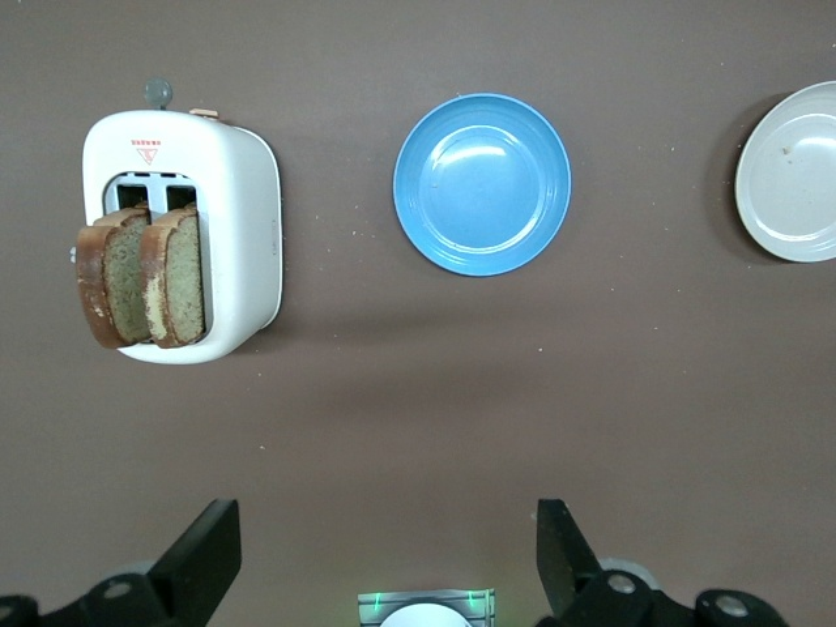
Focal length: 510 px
Prompt: is the slice at <109, 273> close enough for the fingertips if they can only reach 0.2 metres? Yes or no?
Response: no

Prompt: Is the gripper located right or left of the white rounded two-slot toaster at <166, 160> in the camera view?
Response: right

Prompt: The white rounded two-slot toaster at <166, 160> remains still. In the picture, must the slice at <109, 273> travel down or up to get to it?
Response: up

